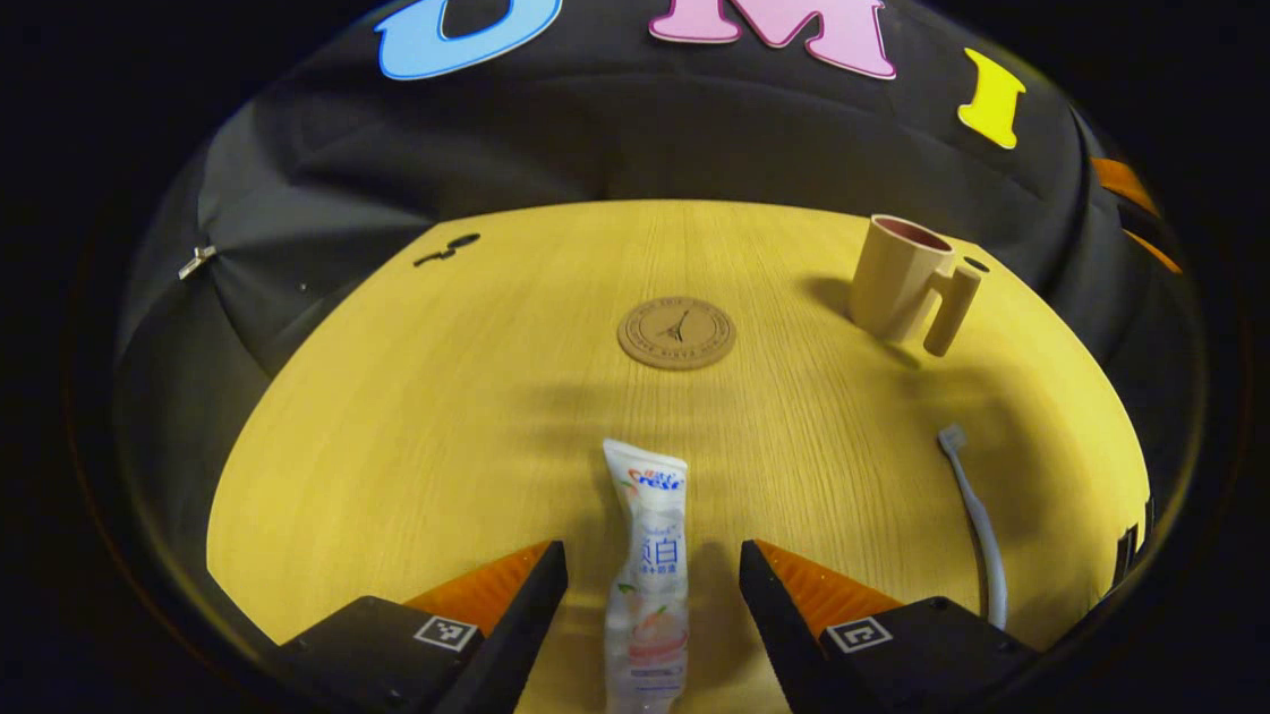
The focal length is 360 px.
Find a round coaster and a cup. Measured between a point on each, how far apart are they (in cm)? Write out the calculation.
Round coaster: at (676, 331), depth ≈ 27.4 cm
Cup: at (909, 283), depth ≈ 22.7 cm
Difference across the image ≈ 19.1 cm
Depth difference = 27.4 - 22.7 = 4.7 cm
Straight-line distance = √(difference across the image² + depth difference²) = √(19.1² + 4.7²) = 19.7 cm
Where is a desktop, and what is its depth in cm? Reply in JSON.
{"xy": [408, 414], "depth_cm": 22.0}
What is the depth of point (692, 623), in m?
0.13
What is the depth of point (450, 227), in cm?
48.0
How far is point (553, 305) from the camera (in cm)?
30.8
